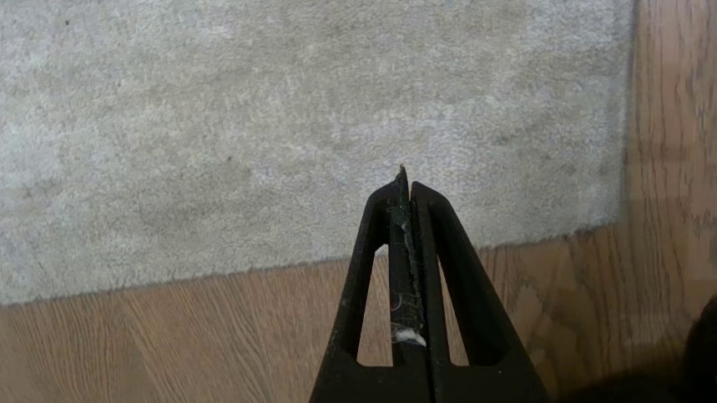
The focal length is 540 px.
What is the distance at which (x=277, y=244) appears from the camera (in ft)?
1.61

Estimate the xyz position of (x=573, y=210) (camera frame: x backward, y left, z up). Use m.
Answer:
(-0.457, -0.182, -0.008)

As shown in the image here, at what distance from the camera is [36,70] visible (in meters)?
0.44

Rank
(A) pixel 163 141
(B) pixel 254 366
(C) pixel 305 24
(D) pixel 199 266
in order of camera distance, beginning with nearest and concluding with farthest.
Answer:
(C) pixel 305 24
(A) pixel 163 141
(D) pixel 199 266
(B) pixel 254 366

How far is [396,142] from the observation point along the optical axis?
0.45 m

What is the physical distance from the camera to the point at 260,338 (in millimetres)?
540

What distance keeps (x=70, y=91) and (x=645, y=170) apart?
1.606ft

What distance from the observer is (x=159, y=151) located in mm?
462

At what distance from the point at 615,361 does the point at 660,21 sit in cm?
32.7

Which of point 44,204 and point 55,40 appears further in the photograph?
point 44,204

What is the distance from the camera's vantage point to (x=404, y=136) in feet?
1.48

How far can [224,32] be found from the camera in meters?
0.43

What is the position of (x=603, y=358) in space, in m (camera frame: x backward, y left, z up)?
(-0.541, -0.249, -0.160)

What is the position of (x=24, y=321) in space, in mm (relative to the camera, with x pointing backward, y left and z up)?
(-543, 339, -122)

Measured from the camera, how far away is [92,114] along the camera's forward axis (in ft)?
1.49

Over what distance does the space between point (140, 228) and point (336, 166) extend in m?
0.19

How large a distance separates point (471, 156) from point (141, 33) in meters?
0.28

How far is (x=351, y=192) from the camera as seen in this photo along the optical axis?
1.543ft

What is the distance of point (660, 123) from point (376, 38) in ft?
0.82

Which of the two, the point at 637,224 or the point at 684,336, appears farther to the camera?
the point at 684,336

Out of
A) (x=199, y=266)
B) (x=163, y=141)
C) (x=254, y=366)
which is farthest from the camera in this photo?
(x=254, y=366)

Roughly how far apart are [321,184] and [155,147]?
5.65 inches

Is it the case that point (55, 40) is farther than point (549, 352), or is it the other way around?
point (549, 352)
